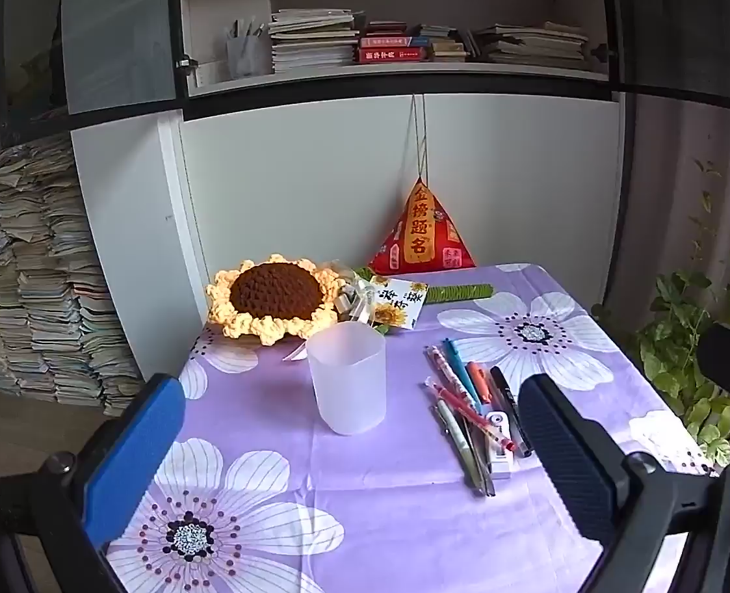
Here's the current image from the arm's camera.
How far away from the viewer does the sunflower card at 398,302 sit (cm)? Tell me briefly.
Close to 57.2 cm.

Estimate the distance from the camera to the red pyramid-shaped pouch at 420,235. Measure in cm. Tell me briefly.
Depth: 75.2 cm.

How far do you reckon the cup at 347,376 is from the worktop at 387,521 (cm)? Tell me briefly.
My estimate is 13.6 cm.

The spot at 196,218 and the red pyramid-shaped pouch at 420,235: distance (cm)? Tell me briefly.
About 49.8 cm, straight-line.

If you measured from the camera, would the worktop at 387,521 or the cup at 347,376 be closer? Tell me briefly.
The worktop, by the look of it.

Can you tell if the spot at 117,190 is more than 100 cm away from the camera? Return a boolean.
false

